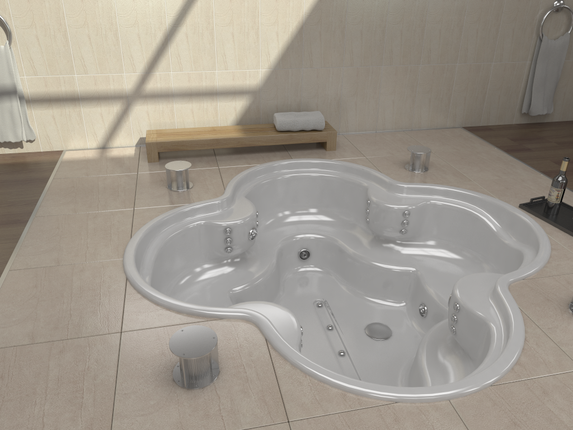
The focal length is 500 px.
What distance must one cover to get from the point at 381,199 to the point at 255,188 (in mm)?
769

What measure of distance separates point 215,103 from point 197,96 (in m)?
0.14

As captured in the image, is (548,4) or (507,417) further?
(548,4)

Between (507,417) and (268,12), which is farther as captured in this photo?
(268,12)

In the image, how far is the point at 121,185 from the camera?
2.90 metres

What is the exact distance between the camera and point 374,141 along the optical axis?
12.1 feet

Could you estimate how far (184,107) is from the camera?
136 inches

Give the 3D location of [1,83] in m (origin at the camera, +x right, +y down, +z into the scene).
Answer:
(-1.76, -0.81, 3.07)

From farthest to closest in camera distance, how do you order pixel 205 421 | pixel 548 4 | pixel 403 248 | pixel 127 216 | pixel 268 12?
pixel 548 4 > pixel 268 12 > pixel 403 248 > pixel 127 216 > pixel 205 421

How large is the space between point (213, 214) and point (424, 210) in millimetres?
1229

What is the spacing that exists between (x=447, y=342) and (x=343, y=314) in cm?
71

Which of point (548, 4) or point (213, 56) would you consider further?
point (548, 4)

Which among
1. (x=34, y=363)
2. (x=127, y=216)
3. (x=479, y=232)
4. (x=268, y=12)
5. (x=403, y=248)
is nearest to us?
(x=34, y=363)

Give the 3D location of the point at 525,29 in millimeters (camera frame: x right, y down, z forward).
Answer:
(1812, -1401, 3759)

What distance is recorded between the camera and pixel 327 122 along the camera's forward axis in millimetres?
3597

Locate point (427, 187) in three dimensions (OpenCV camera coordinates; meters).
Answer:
(0.83, -0.16, 2.92)

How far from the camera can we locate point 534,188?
2954 millimetres

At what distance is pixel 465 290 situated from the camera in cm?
211

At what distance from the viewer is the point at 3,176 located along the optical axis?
300 centimetres

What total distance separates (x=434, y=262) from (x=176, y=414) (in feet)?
6.32

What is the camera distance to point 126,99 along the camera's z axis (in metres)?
3.35

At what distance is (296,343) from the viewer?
1809mm

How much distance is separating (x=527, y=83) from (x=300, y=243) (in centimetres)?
231
